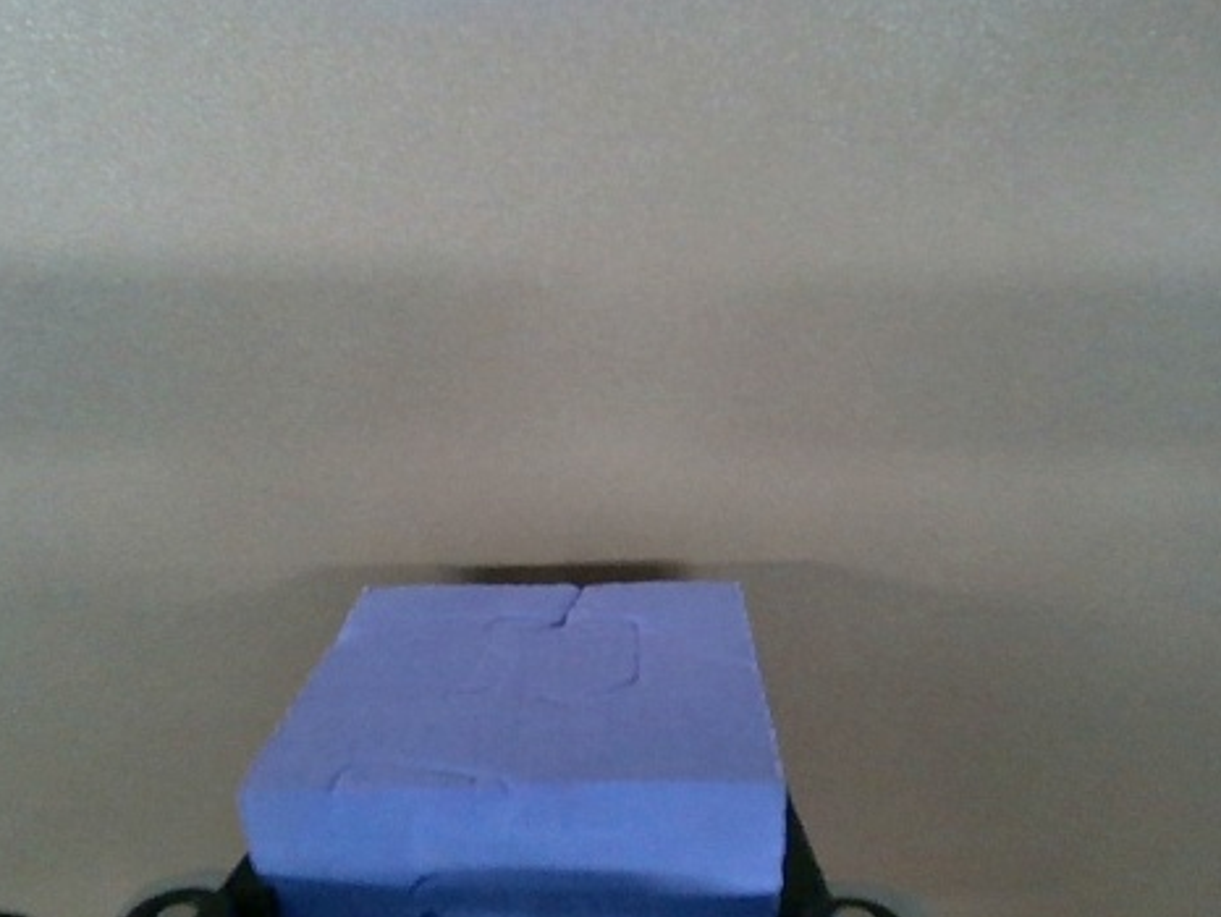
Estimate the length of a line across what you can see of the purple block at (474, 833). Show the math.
Physical size ≈ 6.0 cm
Endpoints: (247, 833), (782, 833)
Apparent size = 782 - 247 = 535 px
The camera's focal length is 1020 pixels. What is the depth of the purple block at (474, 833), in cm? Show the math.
Depth = focal length × physical size / apparent size = 1020 × 6.0 / 535 = 11.4 cm
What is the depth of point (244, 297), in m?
0.173
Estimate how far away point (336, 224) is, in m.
0.169
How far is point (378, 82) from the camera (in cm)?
16.3
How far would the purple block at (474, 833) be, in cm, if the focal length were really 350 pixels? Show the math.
Depth = focal length × physical size / apparent size = 350 × 6.0 / 535 = 3.9 cm
